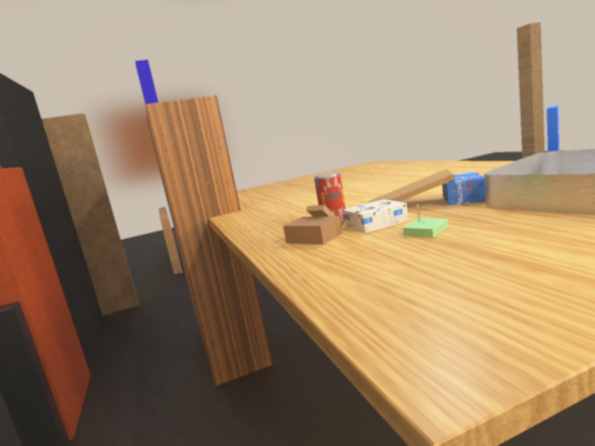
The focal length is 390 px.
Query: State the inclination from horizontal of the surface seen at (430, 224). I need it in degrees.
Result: approx. 1 deg
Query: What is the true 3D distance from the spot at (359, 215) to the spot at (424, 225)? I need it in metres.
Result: approx. 0.142 m
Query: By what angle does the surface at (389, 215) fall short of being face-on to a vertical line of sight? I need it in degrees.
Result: approx. 90 deg
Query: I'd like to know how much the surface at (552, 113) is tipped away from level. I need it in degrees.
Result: approx. 90 deg
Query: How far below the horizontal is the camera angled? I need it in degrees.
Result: approx. 13 deg
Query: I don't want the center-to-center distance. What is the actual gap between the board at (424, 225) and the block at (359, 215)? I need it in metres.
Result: approx. 0.057 m
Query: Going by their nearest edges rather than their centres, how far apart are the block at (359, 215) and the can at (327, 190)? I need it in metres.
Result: approx. 0.032 m
